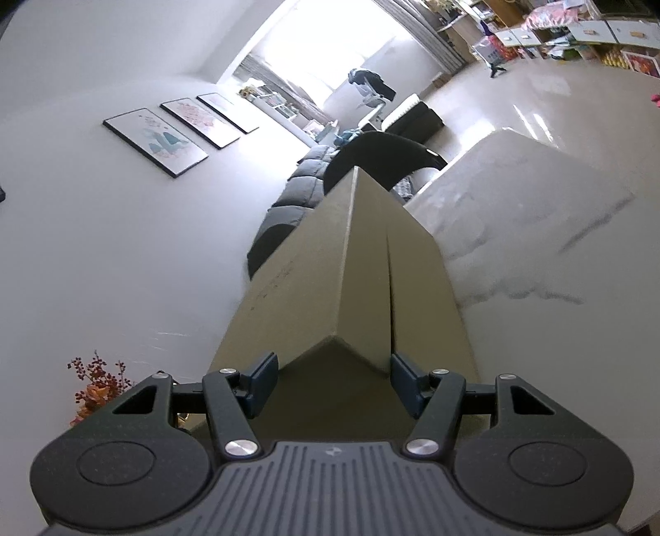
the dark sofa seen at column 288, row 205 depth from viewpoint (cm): 201
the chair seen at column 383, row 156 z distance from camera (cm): 105
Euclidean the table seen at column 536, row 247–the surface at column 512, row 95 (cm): 259
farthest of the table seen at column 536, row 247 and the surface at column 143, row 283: surface at column 143, row 283
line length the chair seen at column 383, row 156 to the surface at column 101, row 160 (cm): 144
